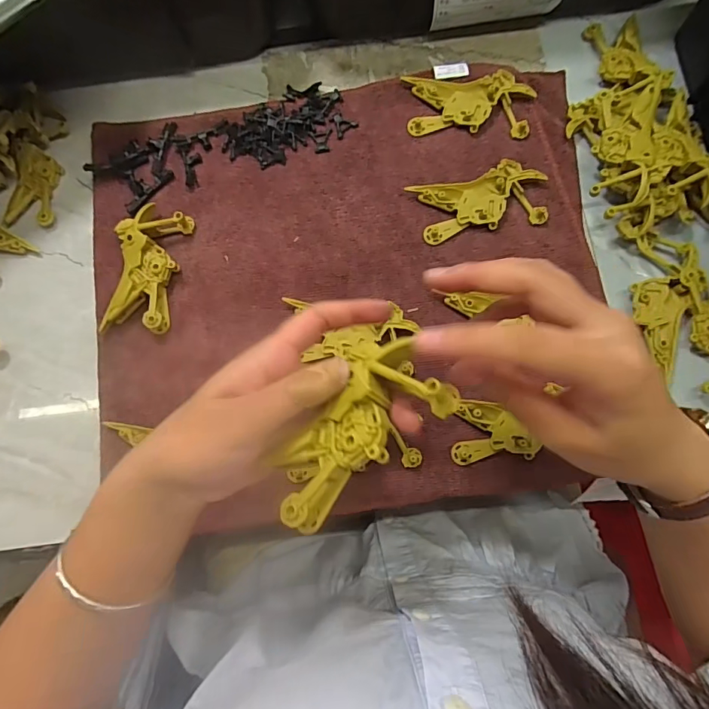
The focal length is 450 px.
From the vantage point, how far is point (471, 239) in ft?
1.16

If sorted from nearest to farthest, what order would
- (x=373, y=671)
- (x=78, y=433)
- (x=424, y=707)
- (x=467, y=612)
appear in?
(x=424, y=707) < (x=373, y=671) < (x=467, y=612) < (x=78, y=433)

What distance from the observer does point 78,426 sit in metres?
0.34

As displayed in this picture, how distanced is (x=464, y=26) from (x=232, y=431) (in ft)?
1.29

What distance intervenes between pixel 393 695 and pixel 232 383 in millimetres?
156

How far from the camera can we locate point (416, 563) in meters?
0.36

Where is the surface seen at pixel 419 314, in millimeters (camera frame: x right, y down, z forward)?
(51, -31, 347)

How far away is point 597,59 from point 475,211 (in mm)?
177

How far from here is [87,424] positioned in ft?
1.13

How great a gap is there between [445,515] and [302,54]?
430 millimetres

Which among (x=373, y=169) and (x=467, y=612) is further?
(x=373, y=169)

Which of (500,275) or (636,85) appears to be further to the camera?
(636,85)

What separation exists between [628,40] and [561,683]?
1.489 ft

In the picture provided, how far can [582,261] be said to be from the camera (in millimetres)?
344

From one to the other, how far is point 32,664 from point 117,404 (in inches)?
6.58

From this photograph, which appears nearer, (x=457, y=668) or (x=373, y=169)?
(x=457, y=668)

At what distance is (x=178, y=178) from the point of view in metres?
0.37

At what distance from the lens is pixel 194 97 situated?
0.39m

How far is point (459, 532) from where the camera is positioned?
39.0 cm

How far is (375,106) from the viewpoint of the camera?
37.4 centimetres

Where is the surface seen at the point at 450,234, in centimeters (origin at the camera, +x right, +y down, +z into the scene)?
(7.6, -9.5, 35.3)

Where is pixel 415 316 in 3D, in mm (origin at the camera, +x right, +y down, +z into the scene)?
(48, -30, 348)

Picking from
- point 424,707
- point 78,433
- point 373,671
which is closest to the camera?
point 424,707
